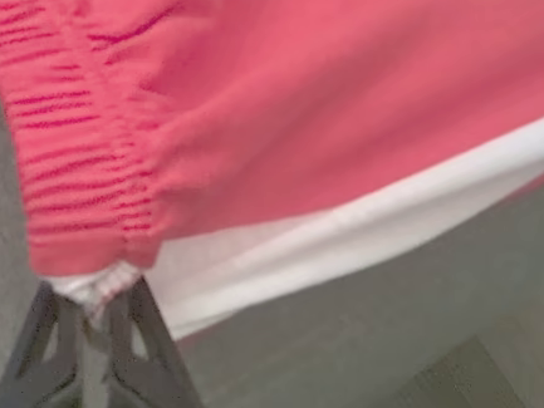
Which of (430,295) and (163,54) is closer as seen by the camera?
(163,54)

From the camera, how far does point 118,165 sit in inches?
3.92

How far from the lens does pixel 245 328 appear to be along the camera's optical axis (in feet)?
0.556

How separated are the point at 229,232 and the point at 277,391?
2.86 inches

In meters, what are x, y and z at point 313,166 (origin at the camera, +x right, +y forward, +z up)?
(0.008, 0.135, 0.008)

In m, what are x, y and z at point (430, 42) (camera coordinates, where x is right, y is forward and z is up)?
(0.035, 0.159, 0.037)

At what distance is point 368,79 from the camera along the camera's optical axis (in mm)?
146

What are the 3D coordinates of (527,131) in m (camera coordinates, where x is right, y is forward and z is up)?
(0.054, 0.156, 0.016)

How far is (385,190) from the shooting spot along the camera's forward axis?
13.8 centimetres

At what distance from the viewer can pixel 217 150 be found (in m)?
0.115

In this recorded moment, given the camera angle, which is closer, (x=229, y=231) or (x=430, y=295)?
(x=229, y=231)

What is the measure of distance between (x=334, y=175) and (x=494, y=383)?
55.0cm

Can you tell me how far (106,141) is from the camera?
0.101m

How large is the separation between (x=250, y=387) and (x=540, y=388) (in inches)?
21.77

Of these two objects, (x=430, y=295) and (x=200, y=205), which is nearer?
(x=200, y=205)

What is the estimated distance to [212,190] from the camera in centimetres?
11.3

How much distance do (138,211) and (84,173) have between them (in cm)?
1.1

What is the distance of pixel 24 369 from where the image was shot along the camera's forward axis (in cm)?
7.5

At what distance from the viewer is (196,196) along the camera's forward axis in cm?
10.8

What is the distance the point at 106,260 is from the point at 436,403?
0.548m

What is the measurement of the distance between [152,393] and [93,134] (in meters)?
0.046
